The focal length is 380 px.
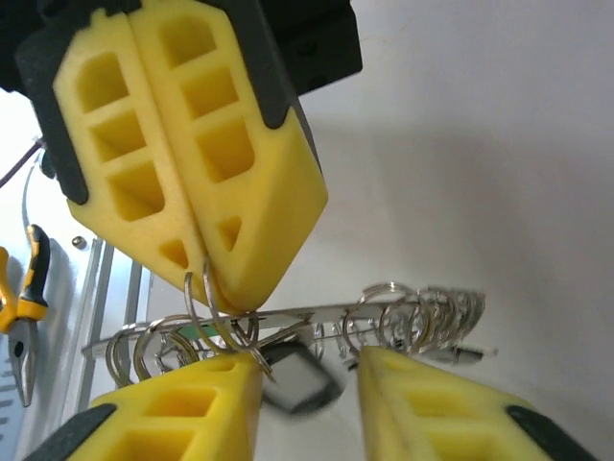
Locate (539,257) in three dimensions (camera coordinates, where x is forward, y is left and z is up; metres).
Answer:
(0.254, -0.159, -0.019)

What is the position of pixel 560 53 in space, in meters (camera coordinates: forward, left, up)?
(0.343, -0.235, 0.163)

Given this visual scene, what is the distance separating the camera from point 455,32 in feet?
1.264

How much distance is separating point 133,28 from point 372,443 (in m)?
0.098

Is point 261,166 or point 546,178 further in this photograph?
point 546,178

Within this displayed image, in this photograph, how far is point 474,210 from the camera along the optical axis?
0.281 metres

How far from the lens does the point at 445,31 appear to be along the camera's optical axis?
0.389m

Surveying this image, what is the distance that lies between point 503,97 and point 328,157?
0.535ft

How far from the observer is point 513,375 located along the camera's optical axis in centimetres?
22.2

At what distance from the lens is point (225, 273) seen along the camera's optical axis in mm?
72

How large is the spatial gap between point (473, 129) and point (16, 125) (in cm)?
51.2

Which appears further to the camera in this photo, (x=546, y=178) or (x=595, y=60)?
(x=595, y=60)

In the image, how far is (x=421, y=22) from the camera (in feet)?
1.326

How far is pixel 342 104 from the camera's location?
0.364 metres

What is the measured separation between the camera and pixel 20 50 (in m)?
0.083

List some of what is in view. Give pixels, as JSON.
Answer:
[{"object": "thin silver wire keyring", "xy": [422, 312]}, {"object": "blurred black-headed key", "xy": [302, 386]}]

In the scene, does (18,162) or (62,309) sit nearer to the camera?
(62,309)

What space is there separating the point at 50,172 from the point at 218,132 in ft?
1.355
